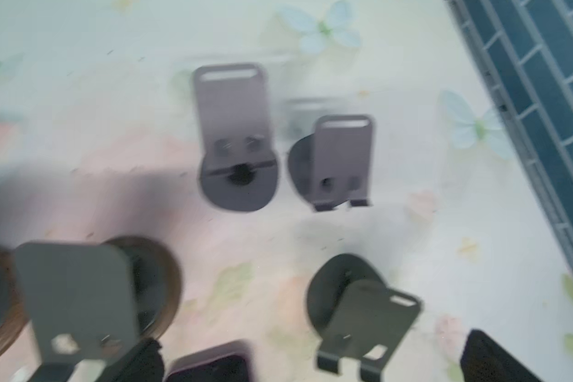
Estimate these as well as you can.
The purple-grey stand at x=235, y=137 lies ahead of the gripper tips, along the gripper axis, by 0.188 m.
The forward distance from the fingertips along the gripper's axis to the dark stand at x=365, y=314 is 0.102 m.
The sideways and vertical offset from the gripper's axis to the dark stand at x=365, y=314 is 0.045 m right and 0.106 m down.
